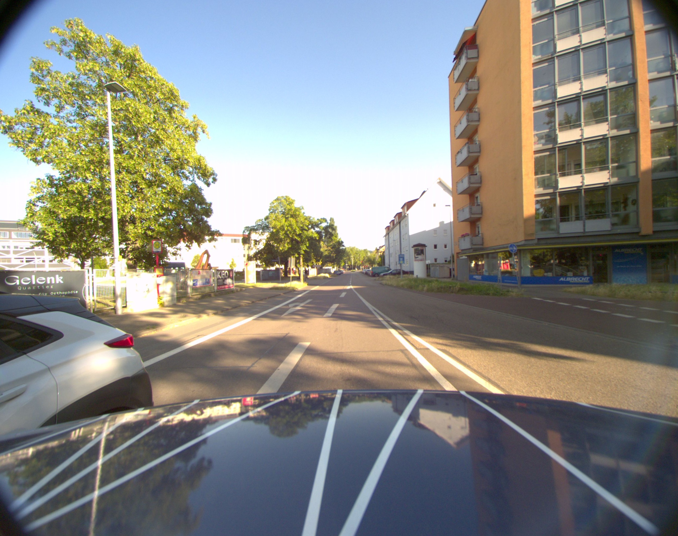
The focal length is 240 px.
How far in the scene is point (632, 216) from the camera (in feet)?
45.1

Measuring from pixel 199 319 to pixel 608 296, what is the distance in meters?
18.1

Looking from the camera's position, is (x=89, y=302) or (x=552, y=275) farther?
(x=552, y=275)

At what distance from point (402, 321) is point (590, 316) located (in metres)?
6.43

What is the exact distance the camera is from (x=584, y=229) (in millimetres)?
14119

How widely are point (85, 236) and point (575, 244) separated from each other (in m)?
26.7

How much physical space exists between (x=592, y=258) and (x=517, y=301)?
39.4 feet

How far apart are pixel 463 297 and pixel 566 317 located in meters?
5.01

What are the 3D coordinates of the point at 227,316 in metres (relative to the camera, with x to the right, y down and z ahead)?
(-4.67, 1.88, 9.87)

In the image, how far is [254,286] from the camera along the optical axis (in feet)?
76.7

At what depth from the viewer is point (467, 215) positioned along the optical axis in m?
21.7

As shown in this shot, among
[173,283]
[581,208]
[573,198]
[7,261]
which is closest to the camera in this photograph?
[173,283]

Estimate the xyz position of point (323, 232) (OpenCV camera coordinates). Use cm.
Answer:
(-182, -421, 2642)

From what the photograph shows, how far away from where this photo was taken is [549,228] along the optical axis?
51.1 feet

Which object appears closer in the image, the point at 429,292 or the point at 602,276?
the point at 429,292

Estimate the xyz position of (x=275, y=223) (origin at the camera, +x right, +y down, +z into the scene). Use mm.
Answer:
(-6371, -4663, 23432)

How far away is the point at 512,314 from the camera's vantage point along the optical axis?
8.72 meters

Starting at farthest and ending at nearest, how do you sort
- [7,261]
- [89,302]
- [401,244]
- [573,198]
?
1. [7,261]
2. [401,244]
3. [573,198]
4. [89,302]

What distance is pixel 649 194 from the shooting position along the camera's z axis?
12958mm

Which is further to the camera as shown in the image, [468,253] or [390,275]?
[390,275]

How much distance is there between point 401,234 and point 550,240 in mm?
42840

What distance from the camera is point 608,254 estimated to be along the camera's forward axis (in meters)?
14.7

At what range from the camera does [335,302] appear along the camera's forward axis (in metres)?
12.5
